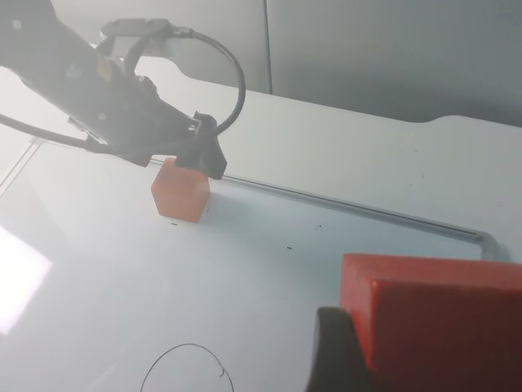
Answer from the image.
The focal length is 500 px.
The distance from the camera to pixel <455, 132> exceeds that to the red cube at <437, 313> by 56.2 centimeters.
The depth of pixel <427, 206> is 58.4 centimeters.
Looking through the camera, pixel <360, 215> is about 57.7 centimeters away.
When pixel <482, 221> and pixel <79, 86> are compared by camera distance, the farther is pixel <482, 221>.
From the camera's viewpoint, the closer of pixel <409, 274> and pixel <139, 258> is pixel <409, 274>.
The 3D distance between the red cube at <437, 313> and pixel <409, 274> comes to 1.1 centimeters.
